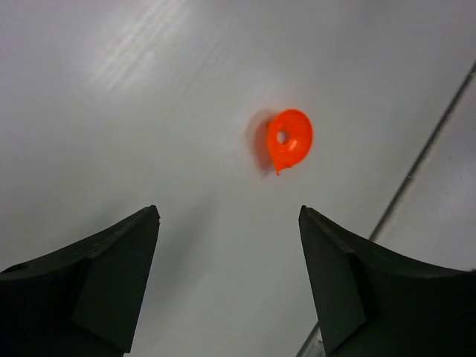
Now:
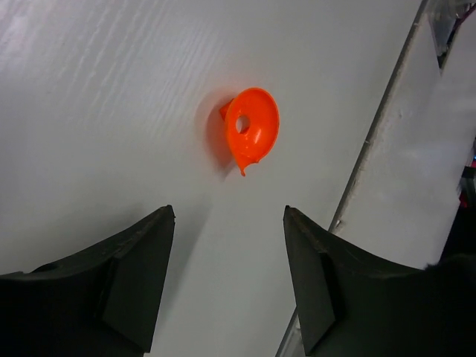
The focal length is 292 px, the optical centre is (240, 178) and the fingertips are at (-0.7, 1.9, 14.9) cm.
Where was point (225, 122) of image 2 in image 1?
[268, 132]
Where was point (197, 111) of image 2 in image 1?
[250, 121]
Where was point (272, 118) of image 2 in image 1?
[307, 134]
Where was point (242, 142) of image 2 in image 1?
[279, 149]
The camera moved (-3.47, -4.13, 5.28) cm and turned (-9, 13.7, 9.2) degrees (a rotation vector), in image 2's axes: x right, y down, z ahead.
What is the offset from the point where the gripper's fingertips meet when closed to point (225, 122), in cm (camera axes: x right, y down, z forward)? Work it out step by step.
Same point in image 1: (268, 132)
Lens distortion: small
With the camera's turn undone = (268, 132) rotated by (9, -13.7, -9.2) degrees = (186, 84)
Disparity in x = 186 - 225 = -39 px
Pixels from centre = 186 - 240 = -54 px
Depth = (focal length * move right - pixels from centre * move ahead) / disparity = (292 * (-3.47) - (-54) * 5.28) / (-39) = (-1013.24 - (-285.12)) / (-39) = -728.12 / (-39) = 18.7 cm
Right of the camera = (x - centre x) * depth / focal length = (225 - 240) * 18.7 / 292 = -1.0 cm
Down from the camera = (y - centre y) * depth / focal length = (122 - 178) * 18.7 / 292 = -3.6 cm
From the fingertips = (right, down, depth) - fingertips = (-1.0, -3.6, 18.7) - (-0.7, 1.9, 14.9) = (-0.3, -5.5, 3.8) cm
If I closed now, would that point be between the fingertips? no
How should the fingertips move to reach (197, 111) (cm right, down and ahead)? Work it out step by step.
Same point in image 1: (250, 121)
Lens distortion: small
With the camera's turn undone = (250, 121) rotated by (9, -13.7, -9.2) degrees = (164, 74)
Disparity in y = 74 - 111 = -37 px
Pixels from centre = 74 - 178 = -104 px
Depth = (focal length * move down - pixels from centre * move ahead) / disparity = (292 * (-4.13) - (-104) * 5.28) / (-37) = (-1205.96 - (-549.12)) / (-37) = -656.84 / (-37) = 17.8 cm
Right of the camera = (x - centre x) * depth / focal length = (197 - 240) * 17.8 / 292 = -2.6 cm
Down from the camera = (y - centre y) * depth / focal length = (111 - 178) * 17.8 / 292 = -4.1 cm
From the fingertips = (right, down, depth) - fingertips = (-2.6, -4.1, 17.8) - (-0.7, 1.9, 14.9) = (-1.9, -6.0, 2.9) cm
If I closed now, would that point be between the fingertips? no
